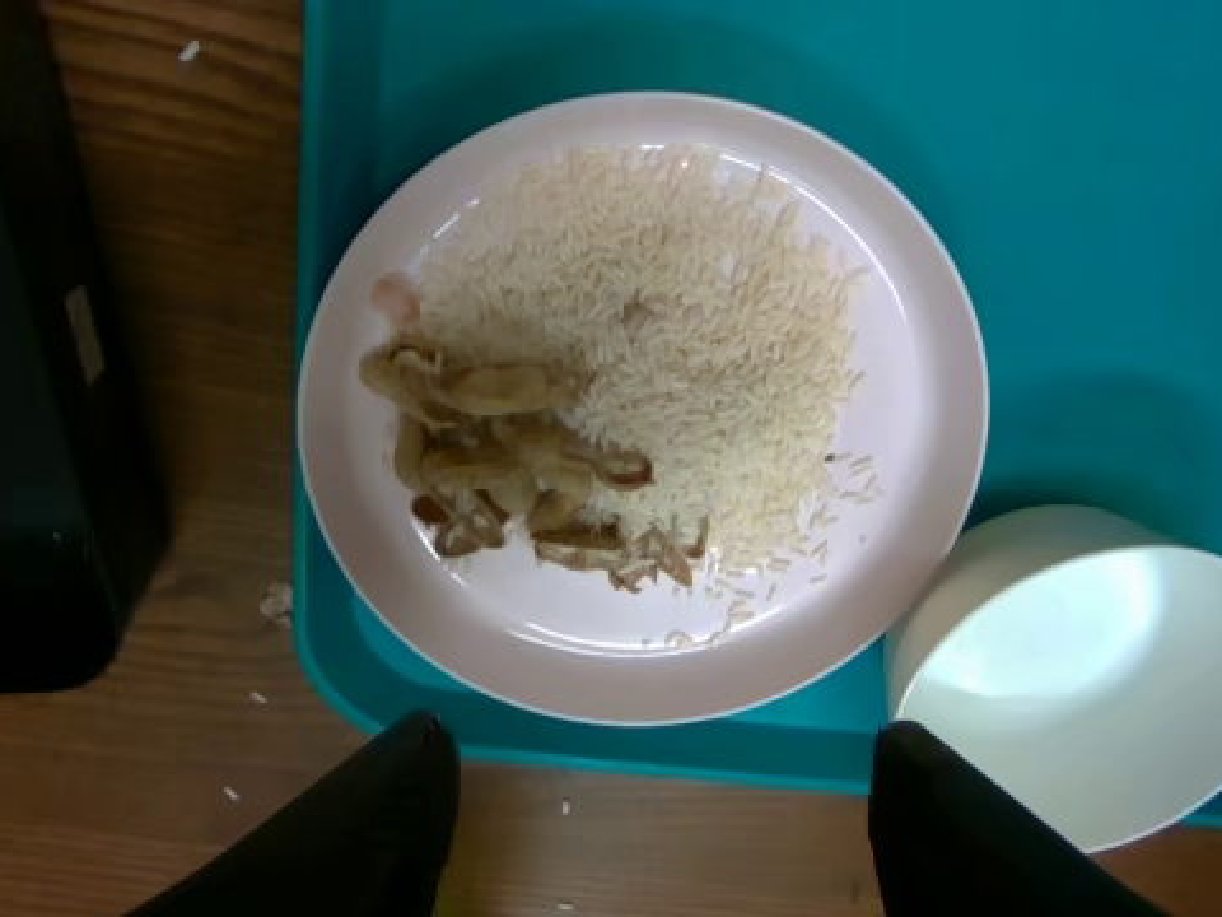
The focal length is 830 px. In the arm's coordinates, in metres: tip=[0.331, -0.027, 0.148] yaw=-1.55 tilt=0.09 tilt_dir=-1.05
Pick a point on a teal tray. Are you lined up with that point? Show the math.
Teal tray: pixel (1182, 166)
Where the gripper would land: (625, 386)
Offset right in the picture: about 0.151 m
Offset up in the picture: about 0.055 m
Picture right, in the arm's axes = (cos(yaw), sin(yaw)) = (cos(-1.55), sin(-1.55)) = (0.021, -1.000)
Picture up, in the arm's axes = (-sin(yaw), cos(yaw)) = (1.000, 0.021)
Move = offset right * picture right + offset up * picture up = 0.151 * (0.021, -1.000) + 0.055 * (1.000, 0.021) = (0.058, -0.150) m
Target = tip + move = (0.331, -0.027) + (0.058, -0.150) = (0.389, -0.177) m
Length of the move = sqrt(0.058^2 + (-0.150)^2) = 0.161 m
Lined up (within 0.02 m)? 0.161 >= 0.02, so no
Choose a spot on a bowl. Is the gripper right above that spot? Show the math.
Bowl: pixel (1090, 648)
Where the gripper would land: (625, 386)
Offset right in the picture: about 0.161 m
Offset up in the picture: about -0.102 m
Picture right, in the arm's axes = (cos(yaw), sin(yaw)) = (cos(-1.55), sin(-1.55)) = (0.021, -1.000)
Picture up, in the arm's axes = (-sin(yaw), cos(yaw)) = (1.000, 0.021)
Move = offset right * picture right + offset up * picture up = 0.161 * (0.021, -1.000) + (-0.102) * (1.000, 0.021) = (-0.099, -0.163) m
Target = tip + move = (0.331, -0.027) + (-0.099, -0.163) = (0.232, -0.190) m
Length of the move = sqrt((-0.099)^2 + (-0.163)^2) = 0.191 m
Lined up (within 0.02 m)? 0.191 >= 0.02, so no
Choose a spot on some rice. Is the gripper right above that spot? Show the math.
Rice: pixel (627, 268)
Where the gripper would land: (625, 386)
Offset right in the picture: about 0.001 m
Offset up in the picture: about 0.029 m
Picture right, in the arm's axes = (cos(yaw), sin(yaw)) = (cos(-1.55), sin(-1.55)) = (0.021, -1.000)
Picture up, in the arm's axes = (-sin(yaw), cos(yaw)) = (1.000, 0.021)
Move = offset right * picture right + offset up * picture up = 0.001 * (0.021, -1.000) + 0.029 * (1.000, 0.021) = (0.029, 0.000) m
Target = tip + move = (0.331, -0.027) + (0.029, 0.000) = (0.360, -0.027) m
Length of the move = sqrt(0.029^2 + 0.000^2) = 0.029 m
Lined up (within 0.02 m)? 0.029 >= 0.02, so no
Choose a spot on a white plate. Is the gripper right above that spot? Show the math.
White plate: pixel (558, 645)
Where the gripper would land: (625, 386)
Offset right in the picture: about -0.022 m
Offset up in the picture: about -0.092 m
Picture right, in the arm's axes = (cos(yaw), sin(yaw)) = (cos(-1.55), sin(-1.55)) = (0.021, -1.000)
Picture up, in the arm's axes = (-sin(yaw), cos(yaw)) = (1.000, 0.021)
Move = offset right * picture right + offset up * picture up = -0.022 * (0.021, -1.000) + (-0.092) * (1.000, 0.021) = (-0.092, 0.020) m
Target = tip + move = (0.331, -0.027) + (-0.092, 0.020) = (0.239, -0.007) m
Length of the move = sqrt((-0.092)^2 + 0.020^2) = 0.094 m
Lined up (within 0.02 m)? 0.094 >= 0.02, so no
